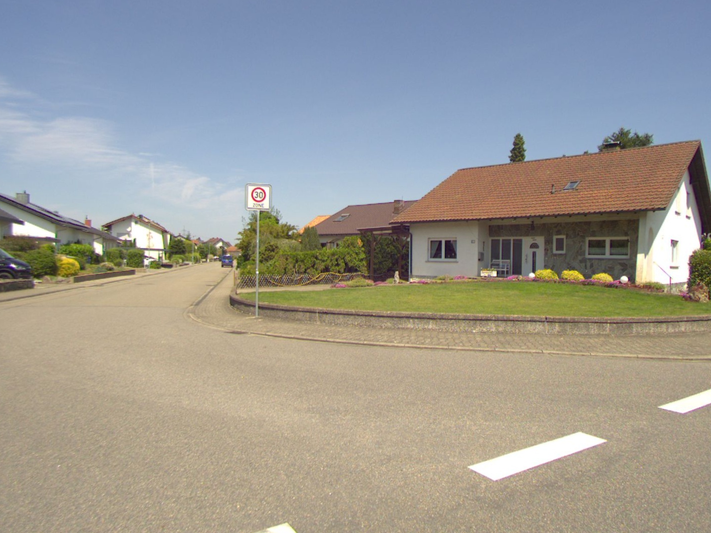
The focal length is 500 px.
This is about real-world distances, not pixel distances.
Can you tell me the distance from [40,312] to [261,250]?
2856 centimetres

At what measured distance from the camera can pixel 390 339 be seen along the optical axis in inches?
366

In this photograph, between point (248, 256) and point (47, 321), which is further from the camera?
point (248, 256)

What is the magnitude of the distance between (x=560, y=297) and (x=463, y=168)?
19053 millimetres

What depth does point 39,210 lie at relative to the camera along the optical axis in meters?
55.8

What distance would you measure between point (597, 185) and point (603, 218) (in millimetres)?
1752

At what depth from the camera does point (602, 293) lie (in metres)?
19.0

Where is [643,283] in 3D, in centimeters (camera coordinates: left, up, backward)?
(-1196, -66, -2063)

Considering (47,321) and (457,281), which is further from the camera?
(457,281)

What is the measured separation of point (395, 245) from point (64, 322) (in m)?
25.3

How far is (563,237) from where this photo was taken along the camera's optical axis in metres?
25.2

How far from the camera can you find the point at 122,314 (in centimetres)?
1350

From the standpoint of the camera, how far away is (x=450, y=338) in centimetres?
924

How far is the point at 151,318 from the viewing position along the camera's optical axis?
12716mm

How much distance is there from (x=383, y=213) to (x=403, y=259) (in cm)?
1321

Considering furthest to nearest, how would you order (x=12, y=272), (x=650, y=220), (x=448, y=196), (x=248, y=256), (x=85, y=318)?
1. (x=248, y=256)
2. (x=448, y=196)
3. (x=12, y=272)
4. (x=650, y=220)
5. (x=85, y=318)

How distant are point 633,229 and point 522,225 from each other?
536cm

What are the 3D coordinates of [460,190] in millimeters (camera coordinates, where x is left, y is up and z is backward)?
(-6563, 4568, -30854)

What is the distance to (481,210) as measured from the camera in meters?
26.6

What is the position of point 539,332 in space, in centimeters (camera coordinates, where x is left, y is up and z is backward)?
(-364, -126, -985)

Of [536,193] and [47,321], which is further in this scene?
[536,193]

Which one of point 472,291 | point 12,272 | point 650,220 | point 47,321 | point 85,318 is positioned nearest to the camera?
point 47,321

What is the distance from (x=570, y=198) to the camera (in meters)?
24.0
